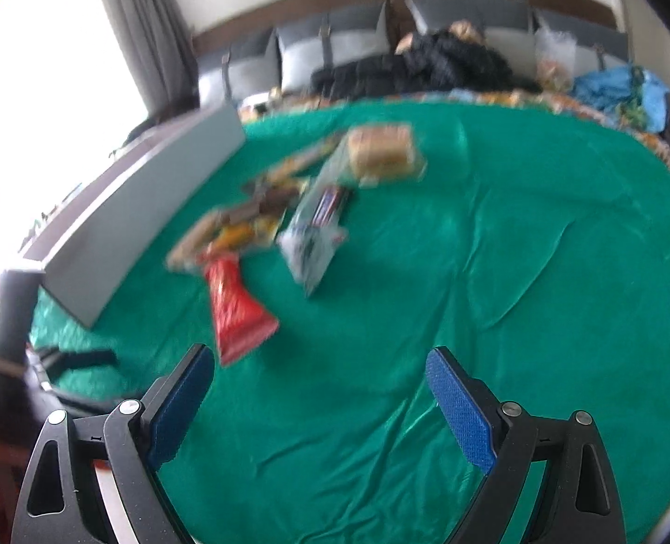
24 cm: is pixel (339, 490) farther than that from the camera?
No.

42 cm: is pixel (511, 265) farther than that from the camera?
No.

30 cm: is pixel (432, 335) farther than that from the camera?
No.

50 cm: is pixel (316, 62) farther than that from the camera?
Yes.

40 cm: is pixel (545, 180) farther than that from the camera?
No.

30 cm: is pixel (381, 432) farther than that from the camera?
No.

